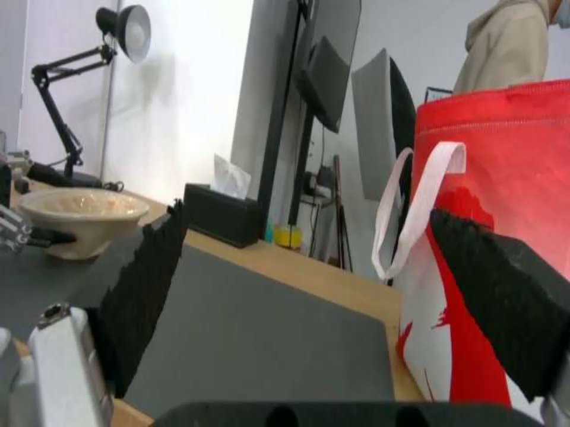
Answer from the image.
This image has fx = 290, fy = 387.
Q1. depth from camera for the table at (309, 269)
A1. 31.5 inches.

Q2. what depth is the spot at pixel (231, 255) at
A2. 29.1 inches.

Q3. is the camera less than 50 inches away from the spot at pixel (409, 44)
(Y/N)
A3. N.

Q4. What is the distance between the camera and the spot at pixel (470, 171)?
A4. 10.4 inches.

